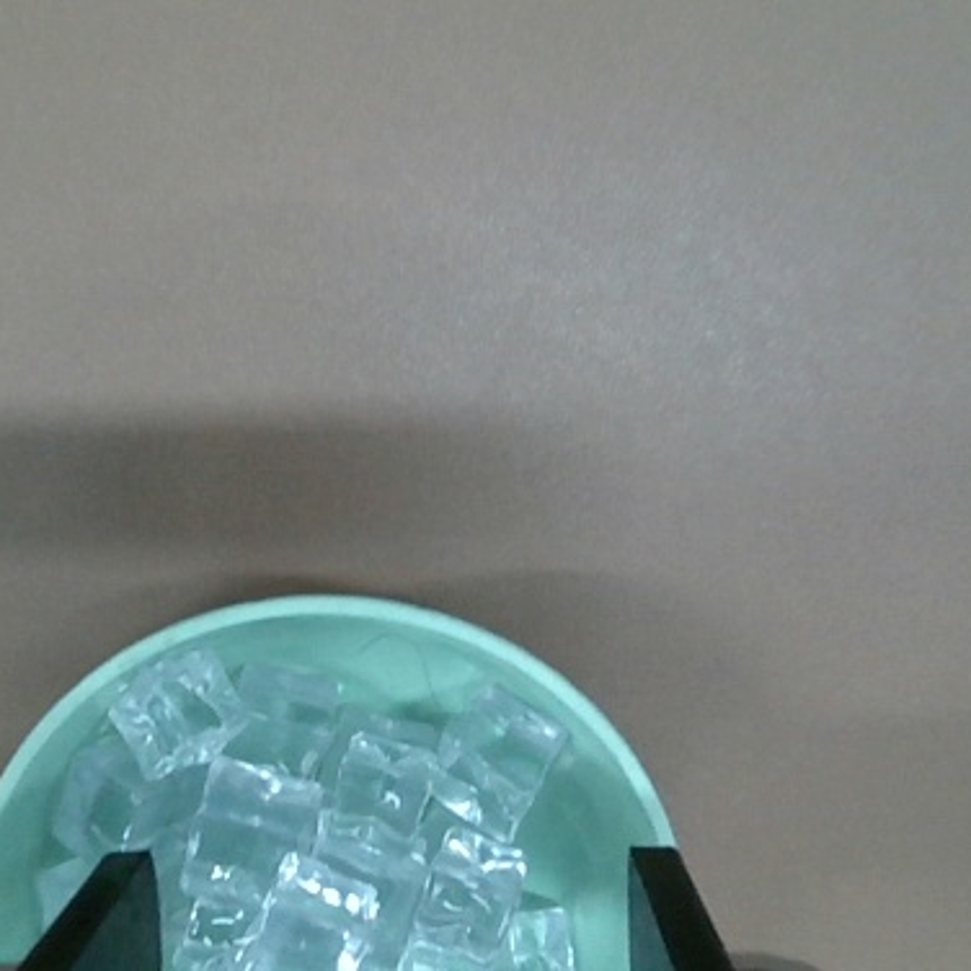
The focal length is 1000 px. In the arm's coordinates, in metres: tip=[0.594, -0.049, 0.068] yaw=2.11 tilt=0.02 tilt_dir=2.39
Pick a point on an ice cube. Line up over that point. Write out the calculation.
Ice cube: pixel (479, 871)
Going straight down, the gripper lands at: (400, 773)
Gap right in the image ~ 0.016 m
Gap up in the image ~ -0.021 m
Image right, in the arm's axes = (cos(yaw), sin(yaw)) = (cos(2.11), sin(2.11)) = (-0.513, 0.858)
Image up, in the arm's axes = (-sin(yaw), cos(yaw)) = (-0.858, -0.513)
Move = gap right * image right + gap up * image up = 0.016 * (-0.513, 0.858) + (-0.021) * (-0.858, -0.513) = (0.010, 0.025) m
Goal = tip + move = (0.594, -0.049) + (0.010, 0.025) = (0.604, -0.024) m
Distance to move = sqrt(0.010**2 + 0.025**2) = 0.027 m
Lined up already (within 0.02 m)? 0.027 >= 0.02, so no
